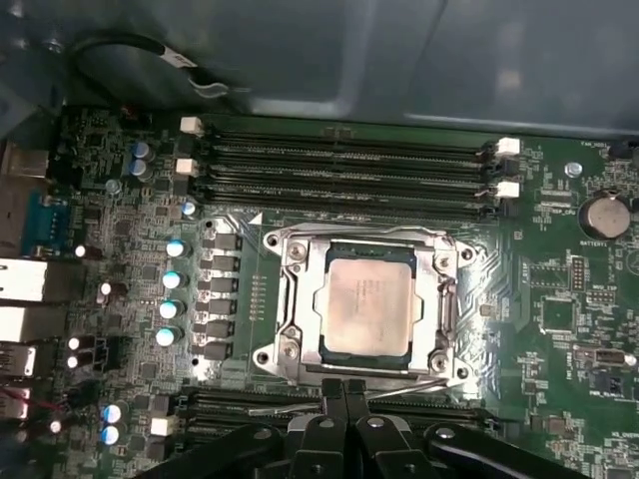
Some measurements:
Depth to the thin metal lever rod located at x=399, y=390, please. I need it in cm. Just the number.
18.2
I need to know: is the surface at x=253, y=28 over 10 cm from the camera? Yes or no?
Yes.
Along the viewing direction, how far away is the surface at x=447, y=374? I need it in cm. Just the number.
18.1
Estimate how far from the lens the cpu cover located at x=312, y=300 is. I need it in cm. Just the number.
18.3
